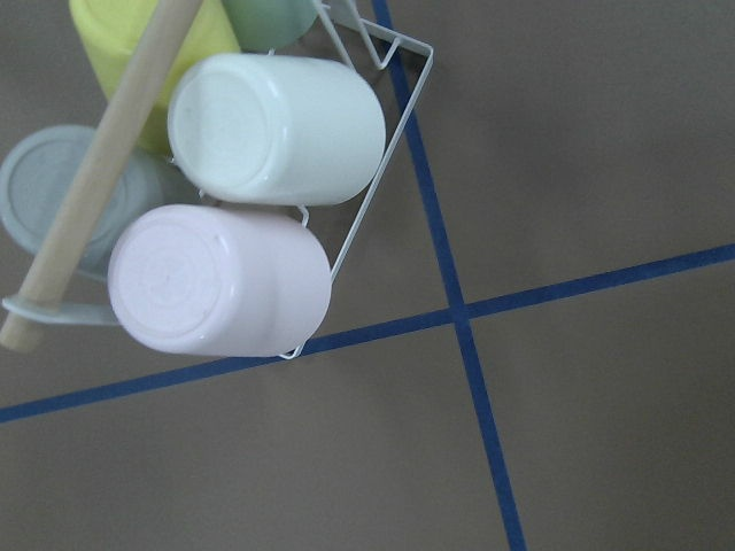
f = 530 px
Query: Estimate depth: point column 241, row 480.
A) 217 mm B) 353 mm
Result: B
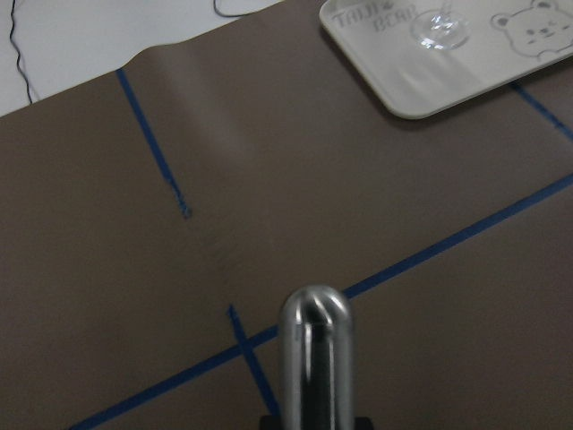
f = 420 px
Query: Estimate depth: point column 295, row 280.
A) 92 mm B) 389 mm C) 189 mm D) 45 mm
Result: B
